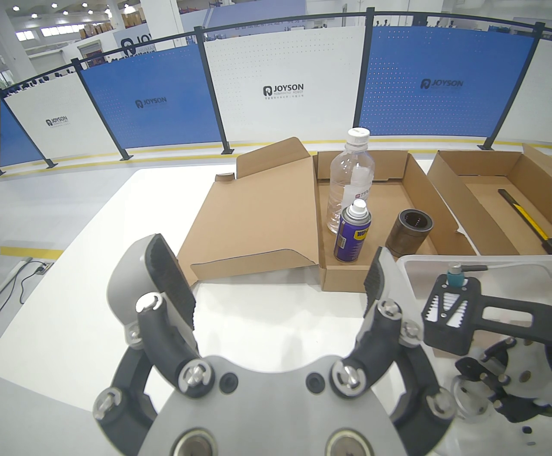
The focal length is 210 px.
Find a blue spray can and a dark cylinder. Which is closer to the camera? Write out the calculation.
Blue spray can: pixel (355, 219), depth ≈ 28.8 cm
Dark cylinder: pixel (412, 225), depth ≈ 33.1 cm
Compare the depths: 28.8 < 33.1
Closer: blue spray can
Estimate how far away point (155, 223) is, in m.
0.48
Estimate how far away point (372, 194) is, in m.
0.47
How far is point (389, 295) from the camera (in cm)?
8.9
